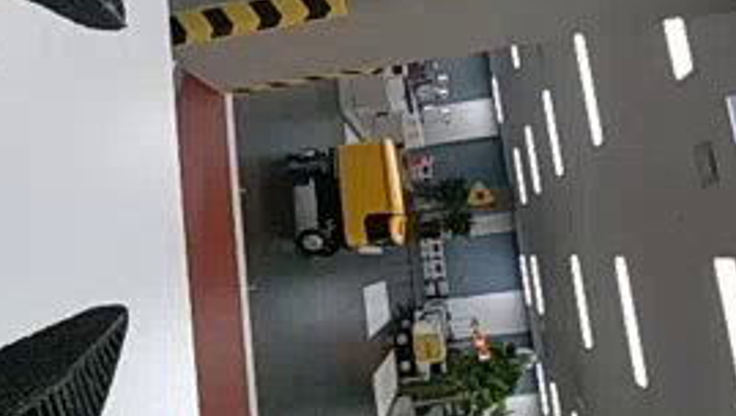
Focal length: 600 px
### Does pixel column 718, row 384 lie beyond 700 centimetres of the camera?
no

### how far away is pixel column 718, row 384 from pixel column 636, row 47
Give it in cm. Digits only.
252.9

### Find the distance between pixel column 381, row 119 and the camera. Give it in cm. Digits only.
836.7

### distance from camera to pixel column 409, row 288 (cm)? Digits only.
1078.5

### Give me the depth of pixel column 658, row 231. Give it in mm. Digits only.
4857

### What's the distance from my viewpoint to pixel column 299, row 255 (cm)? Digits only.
427.6

